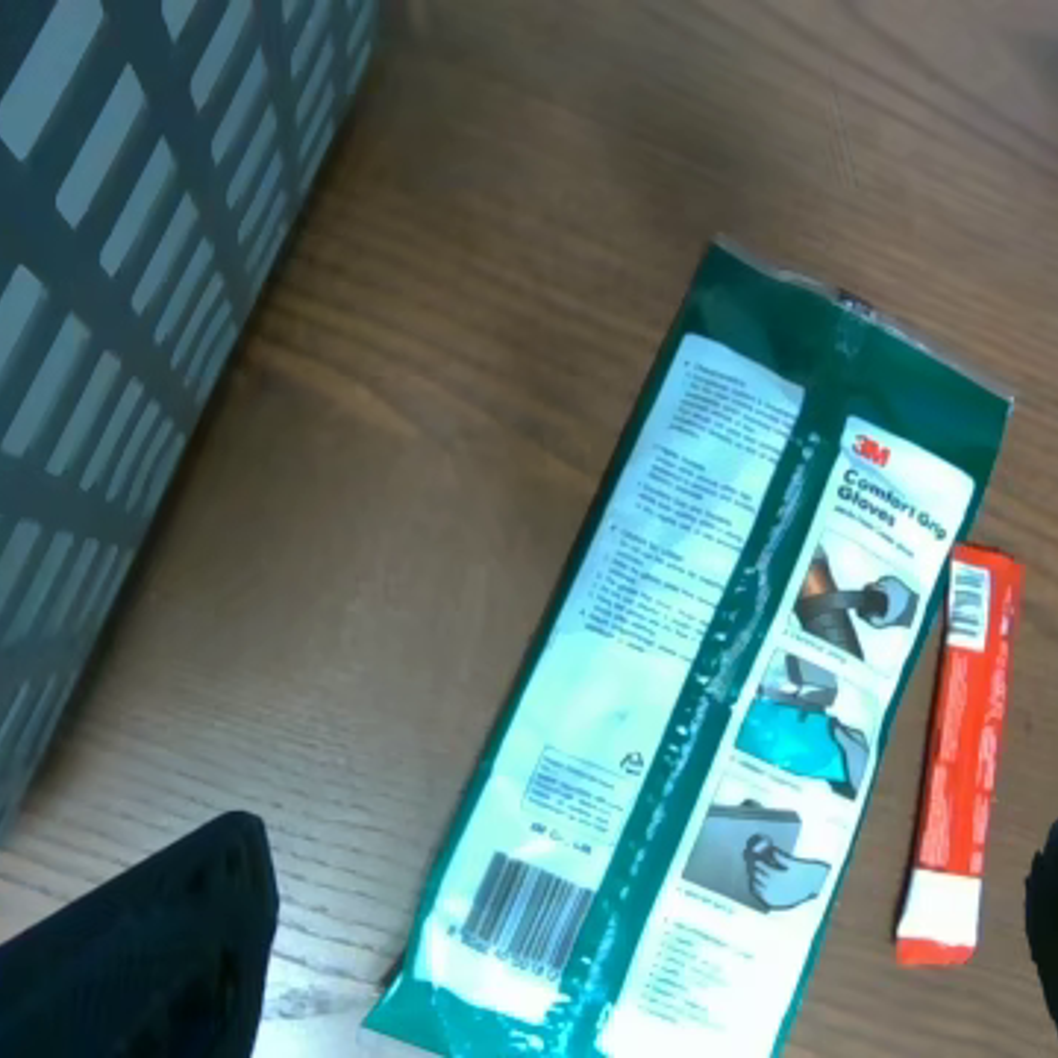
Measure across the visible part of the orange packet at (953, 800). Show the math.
Physical size ≈ 15.7 cm
Edges: (933, 966), (985, 549)
Size in the image = sqrt((985 - 933)^2 + (966 - 549)^2) = 420 px
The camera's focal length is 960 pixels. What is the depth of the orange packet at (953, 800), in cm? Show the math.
Depth = focal length * physical size / size in the image = 960 * 15.7 / 420 = 35.9 cm
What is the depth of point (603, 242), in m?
0.364
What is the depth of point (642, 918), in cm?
32.1
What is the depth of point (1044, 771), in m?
0.374
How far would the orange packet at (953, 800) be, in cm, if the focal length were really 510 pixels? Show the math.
Depth = focal length * physical size / size in the image = 510 * 15.7 / 420 = 19.1 cm
